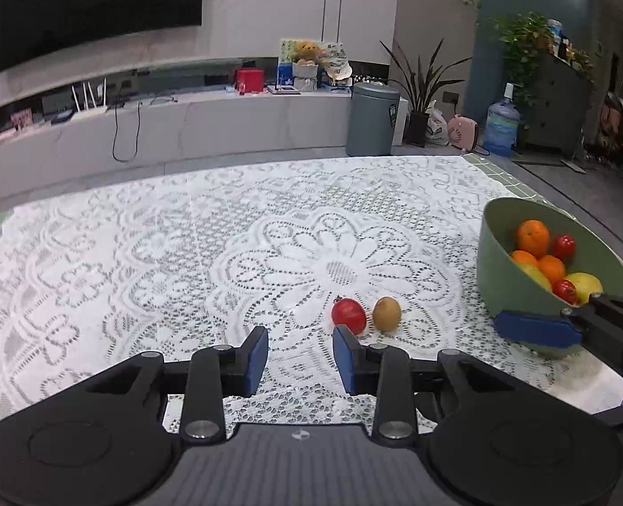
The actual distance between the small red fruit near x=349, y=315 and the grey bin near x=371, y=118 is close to 152.7 centimetres.
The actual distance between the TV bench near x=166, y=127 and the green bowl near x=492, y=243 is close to 156.8 centimetres.
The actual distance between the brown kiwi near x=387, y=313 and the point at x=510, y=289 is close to 10.8 centimetres.
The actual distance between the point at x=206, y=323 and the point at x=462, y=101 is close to 264.7 centimetres.
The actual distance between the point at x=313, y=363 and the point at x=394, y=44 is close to 217.3 centimetres.
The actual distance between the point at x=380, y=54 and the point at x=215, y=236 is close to 199.6 centimetres.
